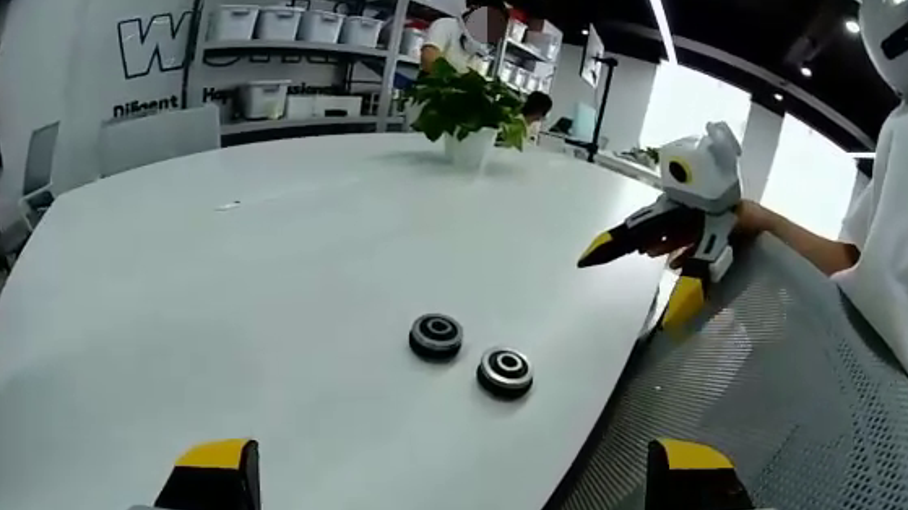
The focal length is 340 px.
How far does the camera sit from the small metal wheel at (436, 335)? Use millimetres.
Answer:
270 mm.
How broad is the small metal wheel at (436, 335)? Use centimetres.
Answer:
4.2 cm.
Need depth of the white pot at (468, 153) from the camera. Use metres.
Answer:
0.900 m.
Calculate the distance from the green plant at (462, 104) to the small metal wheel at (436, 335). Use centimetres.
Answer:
75.4 cm.
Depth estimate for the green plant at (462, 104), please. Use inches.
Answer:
32.0 in.
